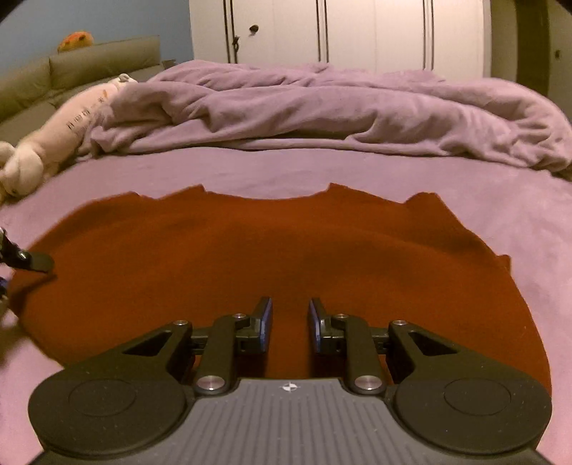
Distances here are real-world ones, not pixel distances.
- spatial distance the spot at pixel (167, 159) to the spot at pixel (217, 274): 41.6 centimeters
- the spot at pixel (232, 354) camera range: 7.1 centimeters
- the spot at pixel (430, 302) z-depth: 16.3 centimeters
- the spot at pixel (287, 59) vs the spot at pixel (203, 144) closest: The spot at pixel (203, 144)
